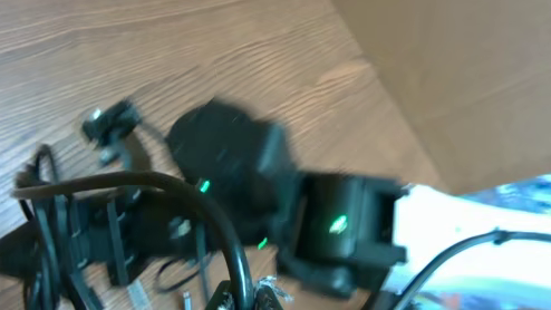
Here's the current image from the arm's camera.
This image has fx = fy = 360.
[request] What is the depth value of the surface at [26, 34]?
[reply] approx. 0.422 m
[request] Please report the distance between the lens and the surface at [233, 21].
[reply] approx. 0.671 m
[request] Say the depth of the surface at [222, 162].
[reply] approx. 0.204 m
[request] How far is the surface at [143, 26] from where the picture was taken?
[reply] approx. 0.537 m
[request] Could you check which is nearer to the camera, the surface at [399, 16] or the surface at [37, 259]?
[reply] the surface at [37, 259]
